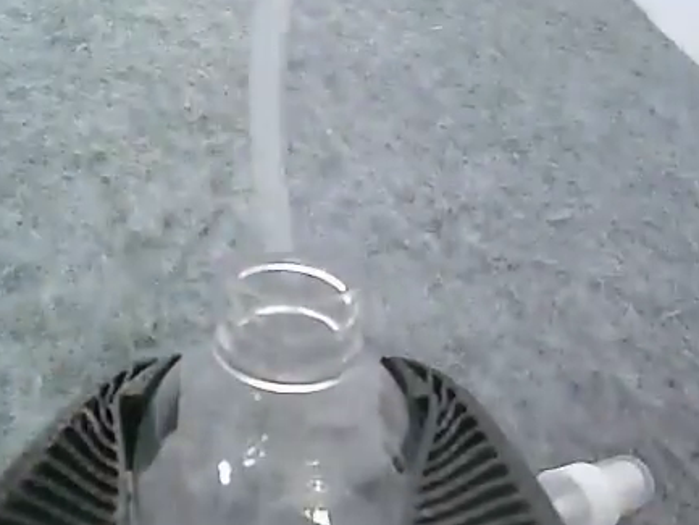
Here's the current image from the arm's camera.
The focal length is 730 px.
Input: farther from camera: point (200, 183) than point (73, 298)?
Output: yes
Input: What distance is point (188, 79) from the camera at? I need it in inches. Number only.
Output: 12.0
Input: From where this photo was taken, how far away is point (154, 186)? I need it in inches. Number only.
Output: 10.7
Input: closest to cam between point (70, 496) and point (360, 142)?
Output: point (70, 496)
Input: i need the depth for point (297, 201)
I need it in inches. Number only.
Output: 11.6
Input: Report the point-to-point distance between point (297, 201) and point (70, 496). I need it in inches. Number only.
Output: 8.3
